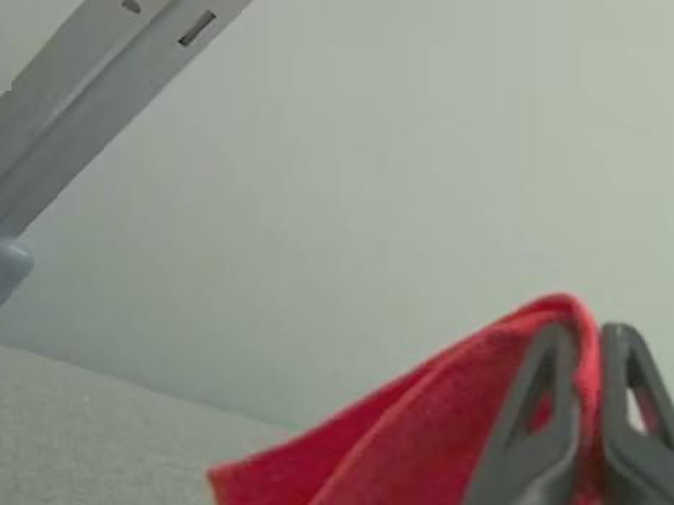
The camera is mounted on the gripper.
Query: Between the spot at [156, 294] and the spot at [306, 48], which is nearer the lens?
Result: spot at [306, 48]
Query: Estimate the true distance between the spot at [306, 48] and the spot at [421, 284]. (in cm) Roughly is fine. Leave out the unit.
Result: 29
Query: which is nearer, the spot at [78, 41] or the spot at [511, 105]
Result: spot at [78, 41]
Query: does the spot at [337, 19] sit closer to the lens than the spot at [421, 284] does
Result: yes
